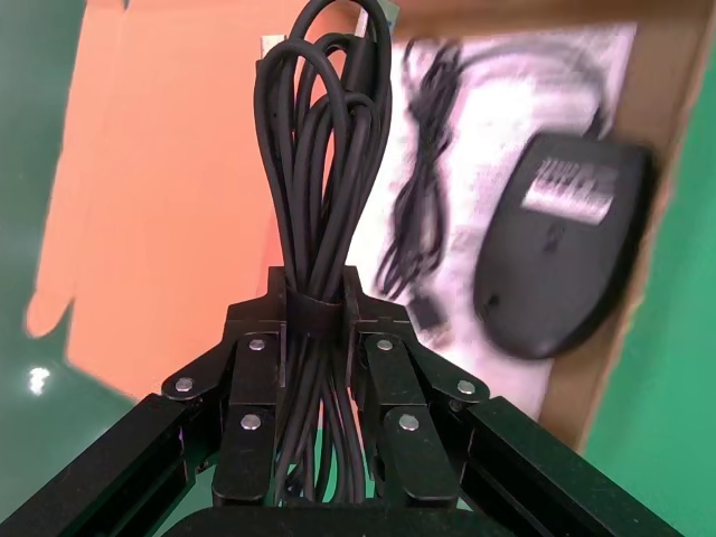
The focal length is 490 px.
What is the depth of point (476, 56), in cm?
24.2
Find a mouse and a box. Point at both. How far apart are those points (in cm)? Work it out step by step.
Mouse: pixel (562, 247), depth ≈ 21.4 cm
Box: pixel (672, 134), depth ≈ 19.7 cm
Gap across the image ≈ 5.8 cm
Depth gap = 21.4 − 19.7 = 1.7 cm
Straight-line distance = √(gap across the image² + depth gap²) = √(5.8² + 1.7²) = 6.0 cm
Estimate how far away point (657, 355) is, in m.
0.205
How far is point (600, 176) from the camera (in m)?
0.204
